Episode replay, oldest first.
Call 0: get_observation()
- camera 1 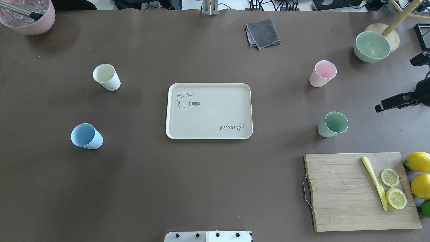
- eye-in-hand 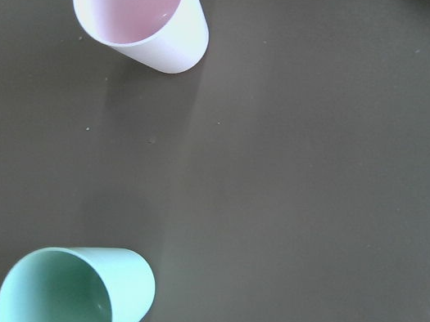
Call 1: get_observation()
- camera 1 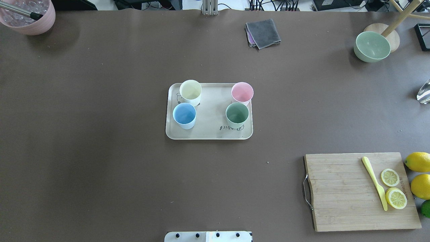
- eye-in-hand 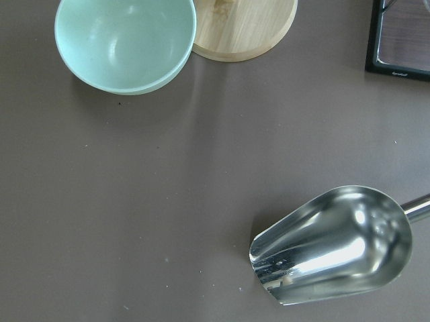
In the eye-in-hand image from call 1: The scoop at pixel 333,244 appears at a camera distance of 30.2 cm.
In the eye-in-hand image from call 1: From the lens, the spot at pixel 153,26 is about 34.6 cm away.
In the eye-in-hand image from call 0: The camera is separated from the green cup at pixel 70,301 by 27.9 cm.
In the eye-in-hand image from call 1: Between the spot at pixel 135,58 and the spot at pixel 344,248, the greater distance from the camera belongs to the spot at pixel 135,58.
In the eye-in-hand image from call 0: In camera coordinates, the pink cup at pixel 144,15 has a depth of 30.1 cm.
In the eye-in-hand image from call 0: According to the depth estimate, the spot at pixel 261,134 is 28.5 cm from the camera.
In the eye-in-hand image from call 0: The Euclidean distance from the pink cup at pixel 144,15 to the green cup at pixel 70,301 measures 22.3 cm.
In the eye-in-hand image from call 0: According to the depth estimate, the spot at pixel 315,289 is 26.3 cm from the camera.
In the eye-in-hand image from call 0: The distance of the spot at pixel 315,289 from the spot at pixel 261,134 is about 11.8 cm.
